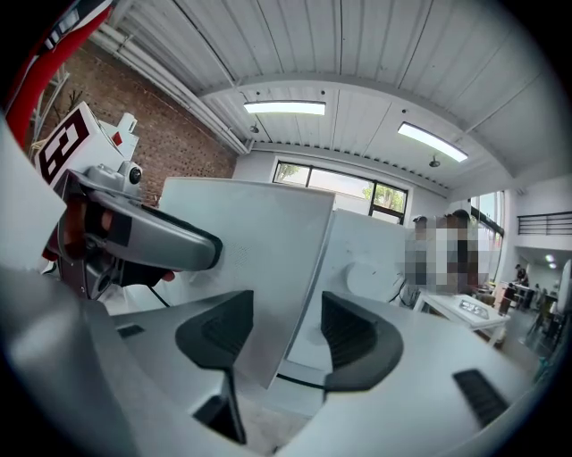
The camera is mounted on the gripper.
Prompt: Compute the depth of the surface at (402, 222) in camera coordinates. Measure in m.
Response: 2.76 m.

Prompt: Compute the depth of the surface at (220, 143) in camera coordinates. Measure in m.
Response: 2.73 m.

Prompt: Compute the depth of the surface at (216, 127) in camera coordinates. Measure in m.
Response: 2.19 m.

Prompt: Compute the depth of the surface at (271, 249) in camera coordinates. Measure in m.
Response: 0.10 m.

Prompt: Compute the depth of the surface at (378, 120) in camera coordinates. Measure in m.
Response: 1.56 m.

Prompt: Compute the depth of the surface at (403, 206) in camera coordinates. Measure in m.
Response: 2.78 m.

Prompt: Range to the surface at (316, 149), in m?
Response: Roughly 2.92 m from the viewpoint.

Prompt: distance from the surface at (216, 127) to the surface at (378, 120), in m?
Response: I get 2.96 m.

